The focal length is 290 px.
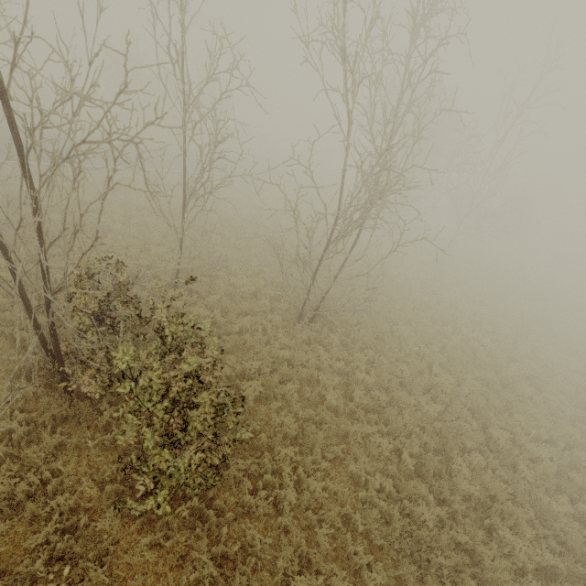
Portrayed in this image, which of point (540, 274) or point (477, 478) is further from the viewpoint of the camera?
point (540, 274)

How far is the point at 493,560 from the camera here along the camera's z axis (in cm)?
667

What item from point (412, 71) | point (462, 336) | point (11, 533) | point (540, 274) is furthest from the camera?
point (540, 274)

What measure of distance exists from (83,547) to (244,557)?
2.74 m

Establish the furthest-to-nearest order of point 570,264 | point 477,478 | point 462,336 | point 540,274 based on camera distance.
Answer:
point 570,264, point 540,274, point 462,336, point 477,478

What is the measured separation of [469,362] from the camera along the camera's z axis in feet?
43.3

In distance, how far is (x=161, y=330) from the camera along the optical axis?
5.95m

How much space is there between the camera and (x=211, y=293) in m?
11.5

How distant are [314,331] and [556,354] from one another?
1444 centimetres

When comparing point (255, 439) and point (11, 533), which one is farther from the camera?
point (255, 439)

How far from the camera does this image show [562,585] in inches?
250

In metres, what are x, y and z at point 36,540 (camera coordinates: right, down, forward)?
(-4.30, 4.15, 4.91)

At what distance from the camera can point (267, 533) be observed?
19.5ft

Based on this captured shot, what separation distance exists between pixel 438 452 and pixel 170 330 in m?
8.67

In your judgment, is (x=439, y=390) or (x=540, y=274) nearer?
(x=439, y=390)

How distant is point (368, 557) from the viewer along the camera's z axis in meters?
5.95

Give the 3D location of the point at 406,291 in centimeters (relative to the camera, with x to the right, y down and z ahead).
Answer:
(678, -8, 1756)

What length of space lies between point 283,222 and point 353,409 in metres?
14.7

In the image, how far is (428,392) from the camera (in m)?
10.9

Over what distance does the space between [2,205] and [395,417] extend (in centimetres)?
1754

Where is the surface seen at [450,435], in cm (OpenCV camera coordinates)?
(463, 420, 864)
